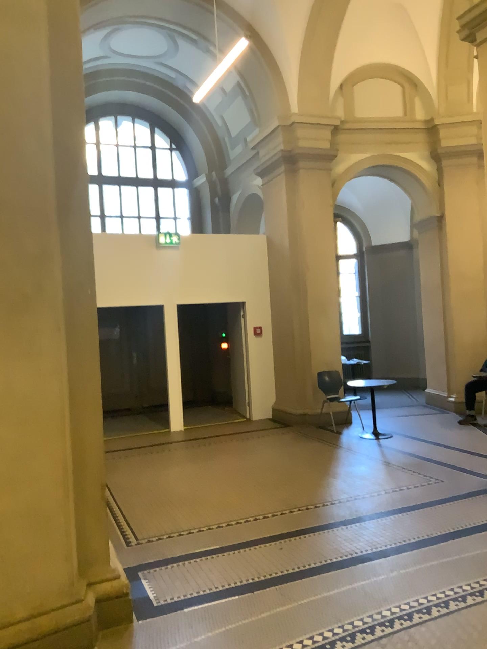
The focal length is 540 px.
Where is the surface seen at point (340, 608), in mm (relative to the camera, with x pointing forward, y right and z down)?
(2951, 531, 1586)

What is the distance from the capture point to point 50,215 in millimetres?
2871

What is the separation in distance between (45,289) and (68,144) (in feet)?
2.70

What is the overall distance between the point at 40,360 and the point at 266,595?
186 centimetres

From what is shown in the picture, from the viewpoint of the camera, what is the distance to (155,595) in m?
3.16

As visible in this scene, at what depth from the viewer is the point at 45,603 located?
2.65 metres

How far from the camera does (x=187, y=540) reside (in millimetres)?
3986

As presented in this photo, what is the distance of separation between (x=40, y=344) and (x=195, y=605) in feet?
5.57

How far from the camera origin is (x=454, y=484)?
4.81m

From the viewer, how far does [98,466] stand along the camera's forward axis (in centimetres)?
306

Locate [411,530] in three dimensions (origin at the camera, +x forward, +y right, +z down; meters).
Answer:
(3.96, 1.23, 1.55)

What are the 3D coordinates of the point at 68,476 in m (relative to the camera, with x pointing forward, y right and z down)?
(2.80, -0.90, 0.82)

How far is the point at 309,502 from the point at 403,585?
5.05 feet

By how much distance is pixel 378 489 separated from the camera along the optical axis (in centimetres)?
482

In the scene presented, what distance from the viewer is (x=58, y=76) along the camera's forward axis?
2.88 metres

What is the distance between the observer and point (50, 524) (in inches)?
106
